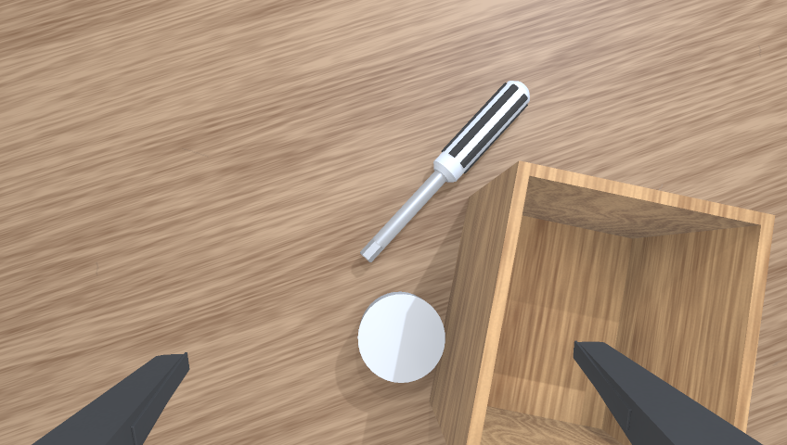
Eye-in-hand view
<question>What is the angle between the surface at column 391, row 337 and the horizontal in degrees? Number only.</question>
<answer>0</answer>
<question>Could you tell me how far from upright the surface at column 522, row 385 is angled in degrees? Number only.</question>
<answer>90</answer>
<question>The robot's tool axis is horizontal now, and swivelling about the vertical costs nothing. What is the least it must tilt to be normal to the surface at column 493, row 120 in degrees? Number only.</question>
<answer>83</answer>
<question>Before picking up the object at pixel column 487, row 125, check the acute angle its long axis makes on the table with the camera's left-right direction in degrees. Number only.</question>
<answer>47</answer>
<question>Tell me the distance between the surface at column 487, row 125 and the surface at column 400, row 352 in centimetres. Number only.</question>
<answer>12.6</answer>
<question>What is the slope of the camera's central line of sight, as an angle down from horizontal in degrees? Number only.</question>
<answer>84</answer>
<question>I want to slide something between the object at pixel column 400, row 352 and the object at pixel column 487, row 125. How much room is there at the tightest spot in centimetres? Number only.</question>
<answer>1.9</answer>
